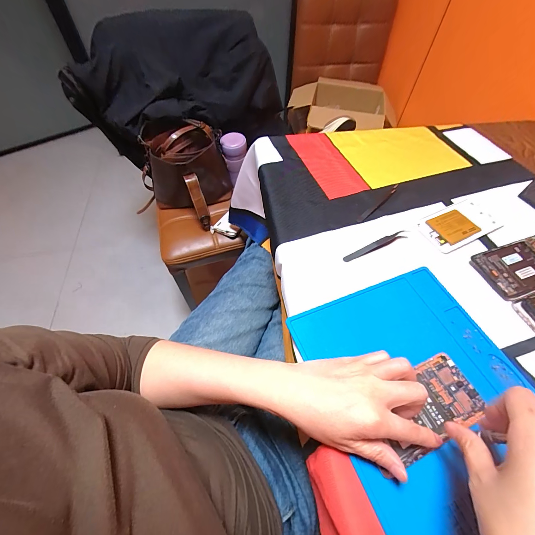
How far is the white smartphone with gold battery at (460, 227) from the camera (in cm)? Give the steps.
Edges: (417, 227), (502, 223)
True size across the view ≈ 14.1 cm
Size in pixels = √((502 - 417)² + (227 - 223)²) = 85 px
Focal length ≈ 270 px
Depth = focal length × true size / size in pixels = 270 × 14.1 / 85 = 44.8 cm
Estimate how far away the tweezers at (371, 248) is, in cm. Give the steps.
Edges: (342, 259), (408, 231)
True size across the view ≈ 11.0 cm
Size in pixels = √((408 - 342)² + (259 - 231)²) = 72 px
Depth = focal length × true size / size in pixels = 270 × 11.0 / 72 = 41.2 cm
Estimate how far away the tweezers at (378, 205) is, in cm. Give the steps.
Edges: (357, 222), (398, 186)
True size across the view ≈ 9.6 cm
Size in pixels = √((398 - 357)² + (222 - 186)²) = 55 px
Depth = focal length × true size / size in pixels = 270 × 9.6 / 55 = 47.1 cm
